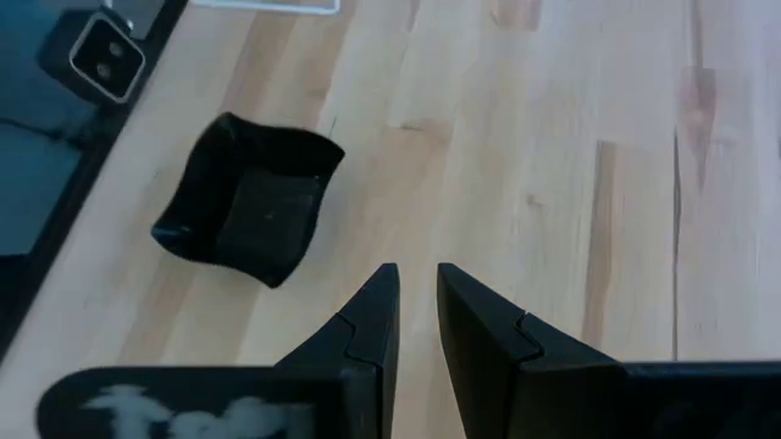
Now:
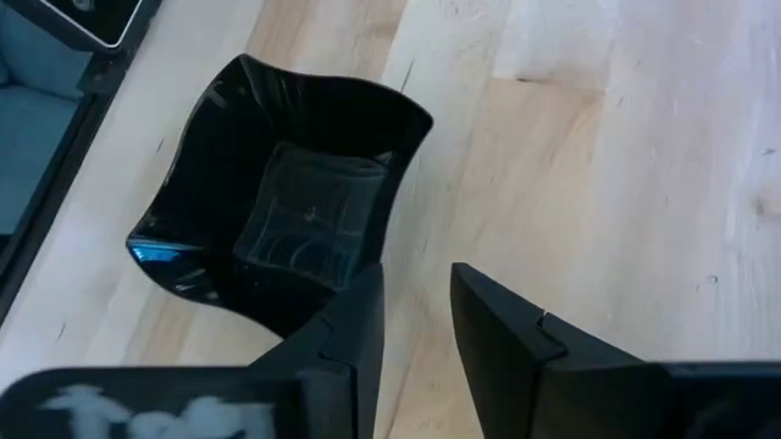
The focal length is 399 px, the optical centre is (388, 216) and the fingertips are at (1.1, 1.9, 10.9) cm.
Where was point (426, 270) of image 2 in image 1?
[344, 247]
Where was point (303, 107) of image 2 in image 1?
[264, 146]
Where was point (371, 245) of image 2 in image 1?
[308, 233]
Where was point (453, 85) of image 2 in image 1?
[362, 131]
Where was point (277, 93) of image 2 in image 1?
[248, 137]
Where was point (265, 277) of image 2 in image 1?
[238, 254]
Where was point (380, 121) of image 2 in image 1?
[315, 154]
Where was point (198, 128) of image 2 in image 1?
[195, 160]
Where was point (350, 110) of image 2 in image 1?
[296, 147]
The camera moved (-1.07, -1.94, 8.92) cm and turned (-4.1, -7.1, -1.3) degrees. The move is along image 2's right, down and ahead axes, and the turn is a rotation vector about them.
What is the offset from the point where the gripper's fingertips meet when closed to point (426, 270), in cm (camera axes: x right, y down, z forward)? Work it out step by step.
In image 1: (344, 247)
Lens distortion: small
With the camera's turn undone = (344, 247) rotated by (4.1, 7.1, 1.3) degrees = (393, 218)
Disparity in y = 218 - 270 = -52 px
Pixels from centre = 218 - 216 = 2 px
Depth = (focal length * move down - pixels from centre * move ahead) / disparity = (399 * (-1.94) - 2 * 8.92) / (-52) = (-774.06 - 17.84) / (-52) = -791.9 / (-52) = 15.2 cm
Right of the camera = (x - centre x) * depth / focal length = (426 - 388) * 15.2 / 399 = 1.4 cm
Down from the camera = (y - centre y) * depth / focal length = (270 - 216) * 15.2 / 399 = 2.1 cm
From the fingertips = (right, down, depth) - fingertips = (1.4, 2.1, 15.2) - (1.1, 1.9, 10.9) = (0.3, 0.2, 4.3) cm
Between the fingers? no
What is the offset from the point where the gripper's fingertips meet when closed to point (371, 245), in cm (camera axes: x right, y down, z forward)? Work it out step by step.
In image 1: (308, 233)
Lens distortion: small
With the camera's turn undone = (308, 233) rotated by (4.1, 7.1, 1.3) degrees = (358, 203)
Disparity in y = 203 - 245 = -42 px
Pixels from centre = 203 - 216 = -13 px
Depth = (focal length * move down - pixels from centre * move ahead) / disparity = (399 * (-1.94) - (-13) * 8.92) / (-42) = (-774.06 - (-115.96)) / (-42) = -658.1 / (-42) = 15.7 cm
Right of the camera = (x - centre x) * depth / focal length = (371 - 388) * 15.7 / 399 = -0.7 cm
Down from the camera = (y - centre y) * depth / focal length = (245 - 216) * 15.7 / 399 = 1.1 cm
From the fingertips = (right, down, depth) - fingertips = (-0.7, 1.1, 15.7) - (1.1, 1.9, 10.9) = (-1.8, -0.8, 4.8) cm
Between the fingers? no
